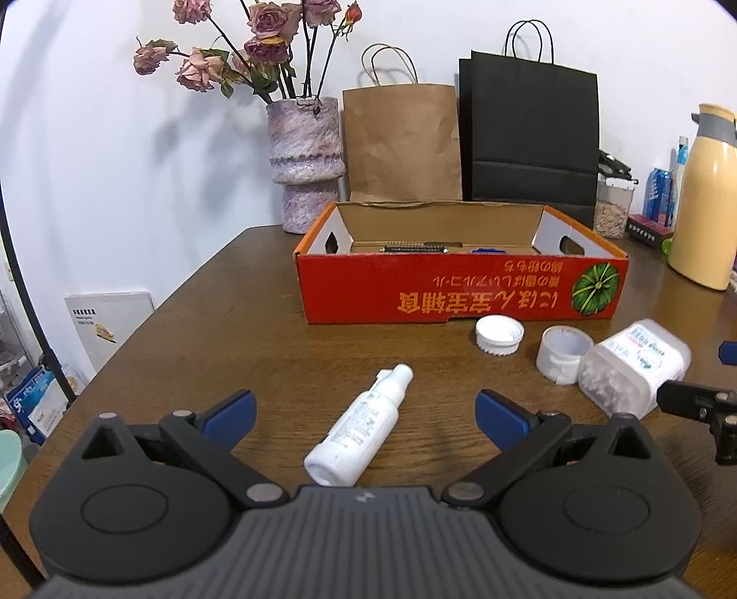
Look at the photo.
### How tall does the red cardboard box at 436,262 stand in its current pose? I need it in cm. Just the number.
7

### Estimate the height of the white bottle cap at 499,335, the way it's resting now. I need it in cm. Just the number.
2

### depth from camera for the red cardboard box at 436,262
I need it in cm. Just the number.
28

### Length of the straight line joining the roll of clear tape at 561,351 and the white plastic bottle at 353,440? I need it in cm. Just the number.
19

